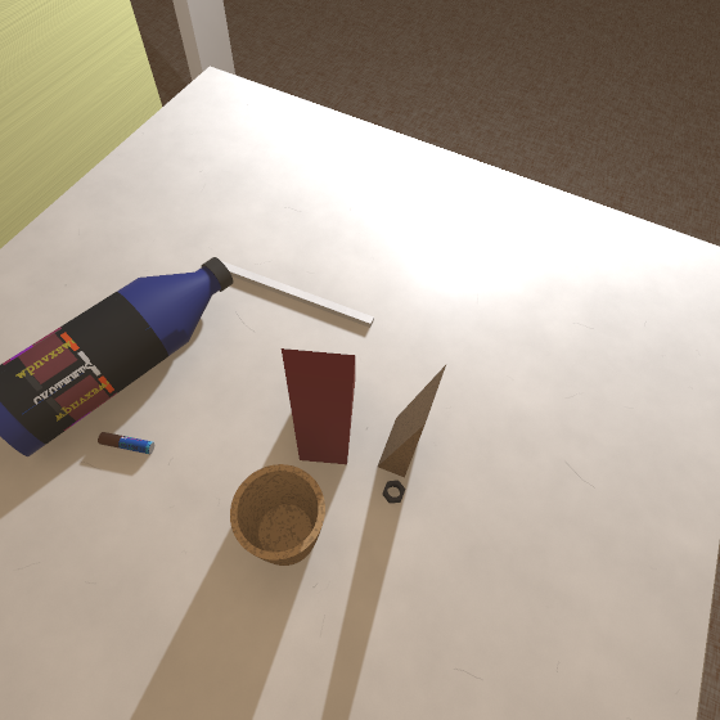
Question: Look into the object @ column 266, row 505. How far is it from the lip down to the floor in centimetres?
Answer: 6.4

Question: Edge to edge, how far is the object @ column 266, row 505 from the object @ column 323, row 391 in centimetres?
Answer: 2.8

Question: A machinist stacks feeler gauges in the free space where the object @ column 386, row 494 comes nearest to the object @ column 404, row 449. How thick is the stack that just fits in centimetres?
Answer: 0.7

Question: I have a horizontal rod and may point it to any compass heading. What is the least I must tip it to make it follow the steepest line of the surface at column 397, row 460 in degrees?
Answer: 90

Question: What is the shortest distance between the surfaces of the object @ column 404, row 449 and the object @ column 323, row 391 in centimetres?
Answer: 2.5

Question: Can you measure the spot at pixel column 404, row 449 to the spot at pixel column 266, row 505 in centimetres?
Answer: 11.5

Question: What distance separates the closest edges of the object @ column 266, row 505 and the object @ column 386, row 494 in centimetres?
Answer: 5.6

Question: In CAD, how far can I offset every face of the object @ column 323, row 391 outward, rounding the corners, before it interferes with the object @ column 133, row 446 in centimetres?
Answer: 12.1

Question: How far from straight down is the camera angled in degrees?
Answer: 30

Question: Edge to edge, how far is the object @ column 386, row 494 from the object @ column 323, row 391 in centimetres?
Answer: 3.6

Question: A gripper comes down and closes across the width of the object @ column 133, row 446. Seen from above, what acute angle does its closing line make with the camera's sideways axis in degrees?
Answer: 84

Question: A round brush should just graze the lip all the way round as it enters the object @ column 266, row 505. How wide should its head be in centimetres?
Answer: 5.4

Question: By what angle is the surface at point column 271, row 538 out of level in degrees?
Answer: 0

